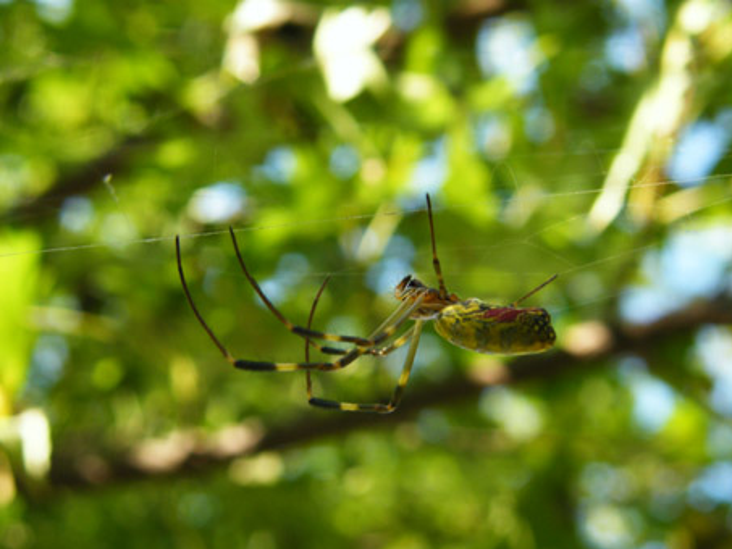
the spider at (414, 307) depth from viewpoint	201 mm
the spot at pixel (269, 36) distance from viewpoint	265 mm
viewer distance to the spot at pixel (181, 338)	280 mm
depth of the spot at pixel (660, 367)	280 mm
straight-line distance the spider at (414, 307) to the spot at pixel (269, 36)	92 mm
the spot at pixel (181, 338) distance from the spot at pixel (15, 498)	50 mm
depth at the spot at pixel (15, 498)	263 mm
